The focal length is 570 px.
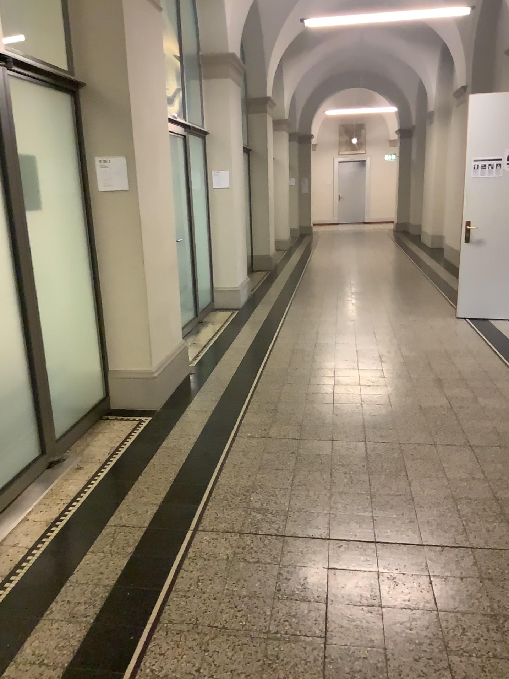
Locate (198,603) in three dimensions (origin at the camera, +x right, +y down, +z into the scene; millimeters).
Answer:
(-212, 994, 2146)

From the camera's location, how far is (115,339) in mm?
4018

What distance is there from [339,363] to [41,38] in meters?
3.25

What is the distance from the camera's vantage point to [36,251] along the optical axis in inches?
121

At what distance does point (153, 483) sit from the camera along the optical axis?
9.97 feet

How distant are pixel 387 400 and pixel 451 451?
2.70ft

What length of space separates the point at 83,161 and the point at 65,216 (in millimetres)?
458

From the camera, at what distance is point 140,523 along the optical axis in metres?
2.67

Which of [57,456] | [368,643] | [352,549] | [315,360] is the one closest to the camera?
[368,643]

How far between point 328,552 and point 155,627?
776mm

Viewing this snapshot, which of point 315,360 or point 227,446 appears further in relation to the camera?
point 315,360

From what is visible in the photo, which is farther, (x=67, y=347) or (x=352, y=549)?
(x=67, y=347)

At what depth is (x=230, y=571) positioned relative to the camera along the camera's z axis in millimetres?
2320

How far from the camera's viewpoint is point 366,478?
3.01 m

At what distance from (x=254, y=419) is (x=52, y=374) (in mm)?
1334

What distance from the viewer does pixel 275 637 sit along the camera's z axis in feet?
6.45

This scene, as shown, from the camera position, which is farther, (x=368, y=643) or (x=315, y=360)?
(x=315, y=360)

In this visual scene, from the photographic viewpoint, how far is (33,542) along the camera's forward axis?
254 cm

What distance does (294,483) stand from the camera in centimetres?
299

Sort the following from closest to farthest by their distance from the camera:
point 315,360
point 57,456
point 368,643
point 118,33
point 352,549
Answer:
point 368,643 → point 352,549 → point 57,456 → point 118,33 → point 315,360

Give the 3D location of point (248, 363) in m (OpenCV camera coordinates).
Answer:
(-0.05, 0.21, 4.94)

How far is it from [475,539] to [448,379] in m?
2.13

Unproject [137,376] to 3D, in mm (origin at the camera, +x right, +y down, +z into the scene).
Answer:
(-834, 265, 4022)
